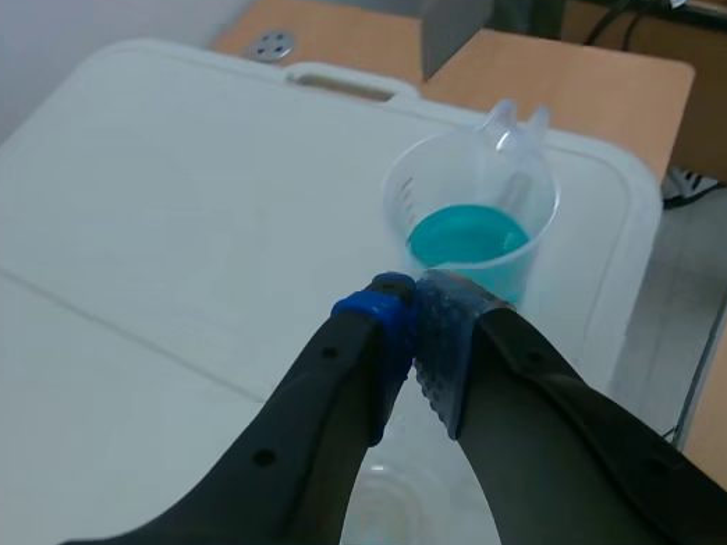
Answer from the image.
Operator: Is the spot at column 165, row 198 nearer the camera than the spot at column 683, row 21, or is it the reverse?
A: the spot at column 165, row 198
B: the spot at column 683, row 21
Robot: A
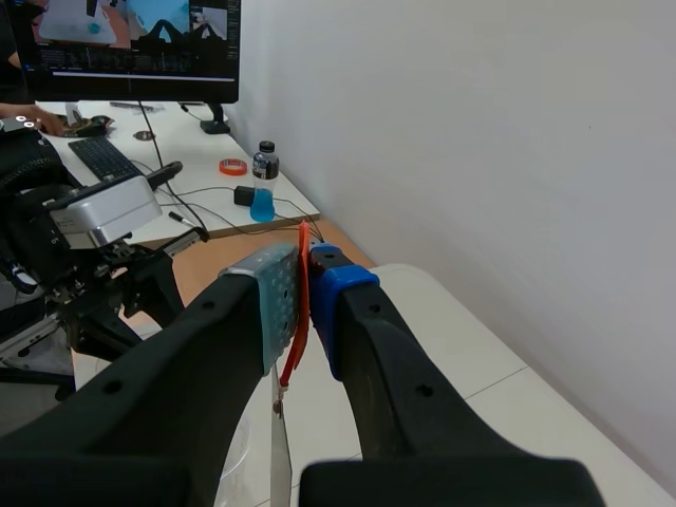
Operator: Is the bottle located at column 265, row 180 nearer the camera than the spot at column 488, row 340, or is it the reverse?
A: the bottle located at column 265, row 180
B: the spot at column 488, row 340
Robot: B
